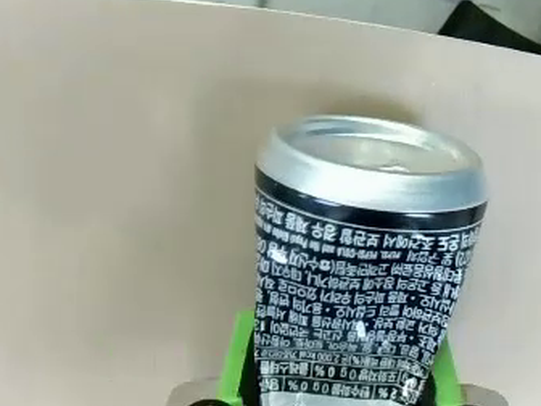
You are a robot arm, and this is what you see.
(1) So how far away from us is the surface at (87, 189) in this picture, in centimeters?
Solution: 14.1 centimeters
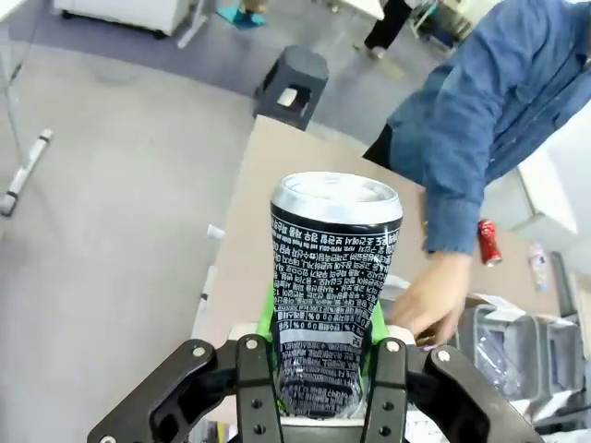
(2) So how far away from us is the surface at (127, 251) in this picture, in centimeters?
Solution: 127.4 centimeters
